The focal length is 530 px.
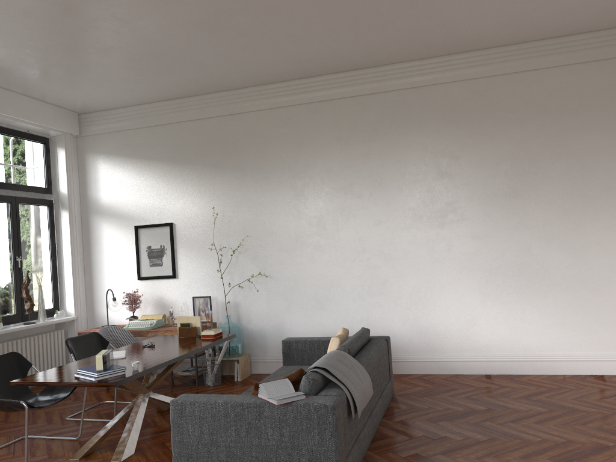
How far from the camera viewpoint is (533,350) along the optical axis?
21.1 feet

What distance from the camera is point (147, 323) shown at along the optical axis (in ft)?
23.6

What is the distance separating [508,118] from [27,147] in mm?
6614

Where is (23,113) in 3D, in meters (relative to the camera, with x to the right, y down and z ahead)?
(-3.80, -1.72, 7.13)

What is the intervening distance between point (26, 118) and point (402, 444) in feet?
20.6

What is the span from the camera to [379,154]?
695cm

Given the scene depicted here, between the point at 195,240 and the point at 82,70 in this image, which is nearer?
the point at 82,70

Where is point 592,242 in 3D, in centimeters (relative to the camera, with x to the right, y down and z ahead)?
(333, 0, 624)

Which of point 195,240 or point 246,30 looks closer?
point 246,30

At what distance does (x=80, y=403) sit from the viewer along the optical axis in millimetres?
6402

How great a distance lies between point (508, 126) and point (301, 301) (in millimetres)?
3440

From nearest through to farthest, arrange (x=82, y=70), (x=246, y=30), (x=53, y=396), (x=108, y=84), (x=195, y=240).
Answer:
(x=53, y=396), (x=246, y=30), (x=82, y=70), (x=108, y=84), (x=195, y=240)

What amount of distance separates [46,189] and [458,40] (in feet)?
20.1

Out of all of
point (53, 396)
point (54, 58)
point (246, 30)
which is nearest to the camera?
point (53, 396)

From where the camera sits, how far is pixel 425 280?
6790 mm

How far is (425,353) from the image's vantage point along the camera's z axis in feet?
22.3

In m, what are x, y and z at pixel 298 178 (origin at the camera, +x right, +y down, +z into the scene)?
(-0.14, -0.88, 7.27)

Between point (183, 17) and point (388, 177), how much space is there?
3.15 m

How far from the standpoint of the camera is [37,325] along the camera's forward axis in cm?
726

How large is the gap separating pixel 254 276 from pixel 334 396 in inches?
154

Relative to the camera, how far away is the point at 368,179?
6.99m

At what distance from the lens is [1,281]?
7.13m
